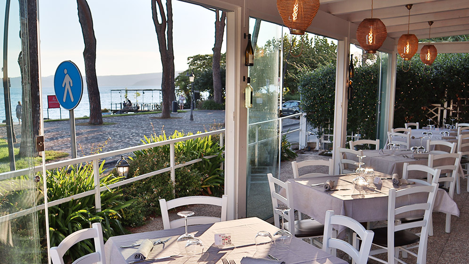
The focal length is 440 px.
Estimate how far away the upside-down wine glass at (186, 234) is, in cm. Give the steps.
Edges: (185, 210), (185, 240)
Actual span ≈ 17.0 cm
Apparent span = 240 - 210 = 30 px
Depth = focal length · actual span / apparent span = 440 · 17.0 / 30 = 249.3 cm
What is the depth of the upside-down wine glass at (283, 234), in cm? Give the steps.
Edges: (282, 208), (282, 250)
Actual span ≈ 24.5 cm
Apparent span = 250 - 208 = 42 px
Depth = focal length · actual span / apparent span = 440 · 24.5 / 42 = 256.7 cm
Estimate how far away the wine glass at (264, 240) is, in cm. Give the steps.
Edges: (266, 230), (266, 253)
Actual span ≈ 13.3 cm
Apparent span = 253 - 230 = 23 px
Depth = focal length · actual span / apparent span = 440 · 13.3 / 23 = 254.4 cm
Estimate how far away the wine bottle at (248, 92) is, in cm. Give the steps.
Edges: (248, 76), (248, 108)
Actual span ≈ 34.8 cm
Apparent span = 108 - 76 = 32 px
Depth = focal length · actual span / apparent span = 440 · 34.8 / 32 = 478.5 cm
